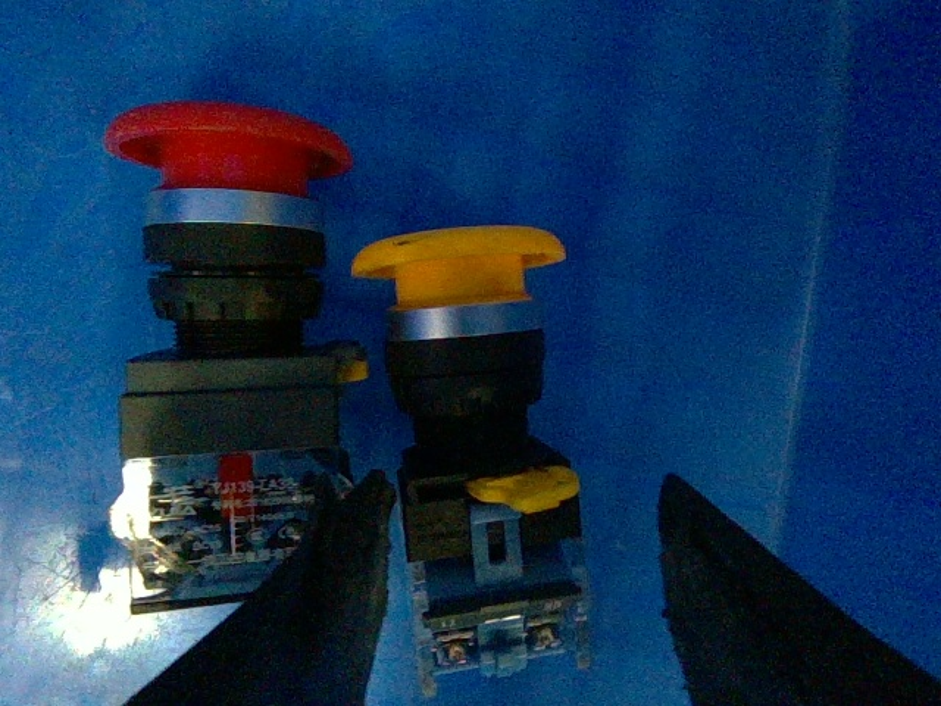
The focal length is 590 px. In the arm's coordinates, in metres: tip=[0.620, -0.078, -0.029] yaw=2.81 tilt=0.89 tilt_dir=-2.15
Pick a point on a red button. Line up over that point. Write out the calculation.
Red button: pixel (228, 294)
Going straight down, the gripper lands at: (511, 493)
Gap right in the picture ≈ -0.051 m
Gap up in the picture ≈ 0.030 m
Picture right, in the arm's axes = (cos(yaw), sin(yaw)) = (cos(2.81), sin(2.81)) = (-0.946, 0.326)
Picture up, in the arm's axes = (-sin(yaw), cos(yaw)) = (-0.326, -0.946)
Move = gap right × picture right + gap up × picture up = -0.051 × (-0.946, 0.326) + 0.030 × (-0.326, -0.946) = (0.038, -0.045) m
Target = tip + move = (0.620, -0.078) + (0.038, -0.045) = (0.658, -0.123) m
Distance to move = √(0.038² + (-0.045)²) = 0.059 m
Lined up before the move (within 0.02 m)? 0.059 ≥ 0.02, so no
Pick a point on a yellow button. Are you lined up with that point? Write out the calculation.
Yellow button: pixel (463, 383)
Going straight down, the gripper lands at: (511, 493)
Gap right in the picture ≈ -0.009 m
Gap up in the picture ≈ 0.019 m
Picture right, in the arm's axes = (cos(yaw), sin(yaw)) = (cos(2.81), sin(2.81)) = (-0.946, 0.326)
Picture up, in the arm's axes = (-sin(yaw), cos(yaw)) = (-0.326, -0.946)
Move = gap right × picture right + gap up × picture up = -0.009 × (-0.946, 0.326) + 0.019 × (-0.326, -0.946) = (0.002, -0.021) m
Target = tip + move = (0.620, -0.078) + (0.002, -0.021) = (0.622, -0.099) m
Distance to move = √(0.002² + (-0.021)²) = 0.021 m
Lined up (within 0.02 m)? 0.021 ≥ 0.02, so no
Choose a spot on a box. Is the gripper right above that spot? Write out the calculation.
Box: pixel (706, 221)
Going straight down, the gripper lands at: (511, 493)
Gap right in the picture ≈ 0.062 m
Gap up in the picture ≈ 0.077 m
Picture right, in the arm's axes = (cos(yaw), sin(yaw)) = (cos(2.81), sin(2.81)) = (-0.946, 0.326)
Picture up, in the arm's axes = (-sin(yaw), cos(yaw)) = (-0.326, -0.946)
Move = gap right × picture right + gap up × picture up = 0.062 × (-0.946, 0.326) + 0.077 × (-0.326, -0.946) = (-0.084, -0.053) m
Target = tip + move = (0.620, -0.078) + (-0.084, -0.053) = (0.536, -0.131) m
Distance to move = √((-0.084)² + (-0.053)²) = 0.099 m
Lined up (within 0.02 m)? 0.099 ≥ 0.02, so no
